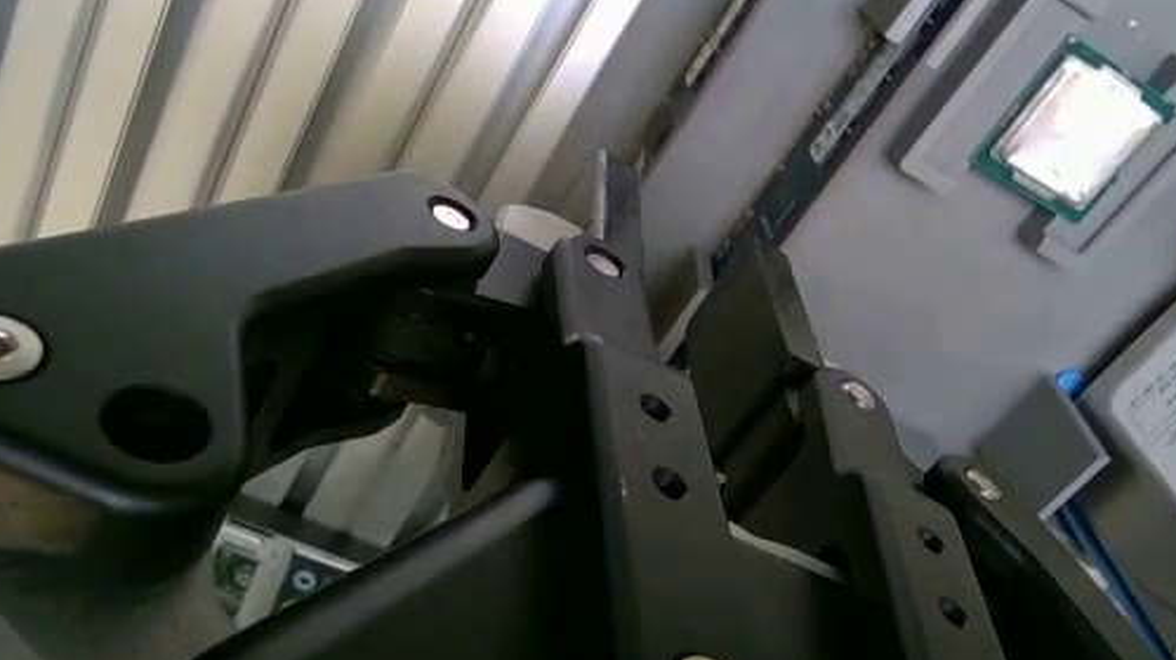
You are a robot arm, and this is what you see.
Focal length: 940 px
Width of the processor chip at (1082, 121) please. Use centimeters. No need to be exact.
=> Around 4 cm, I'd say.
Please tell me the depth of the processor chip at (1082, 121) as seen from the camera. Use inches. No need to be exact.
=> Roughly 9 in.
